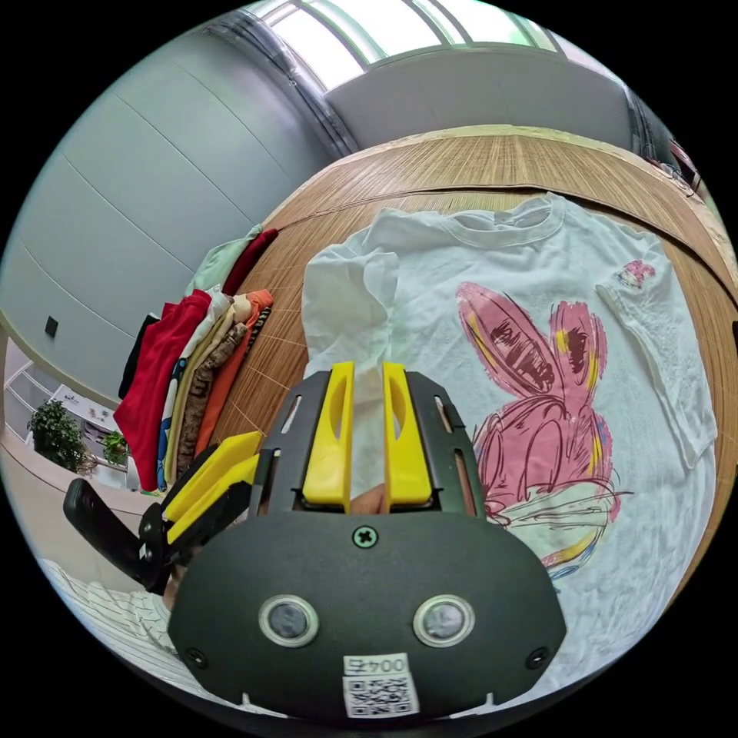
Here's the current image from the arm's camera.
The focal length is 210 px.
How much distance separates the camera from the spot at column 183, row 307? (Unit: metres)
0.278

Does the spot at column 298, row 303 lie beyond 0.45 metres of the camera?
no

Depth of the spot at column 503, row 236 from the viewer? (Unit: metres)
0.193

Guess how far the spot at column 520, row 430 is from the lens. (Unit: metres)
0.134

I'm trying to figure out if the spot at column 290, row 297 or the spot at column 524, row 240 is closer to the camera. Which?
spot at column 524, row 240

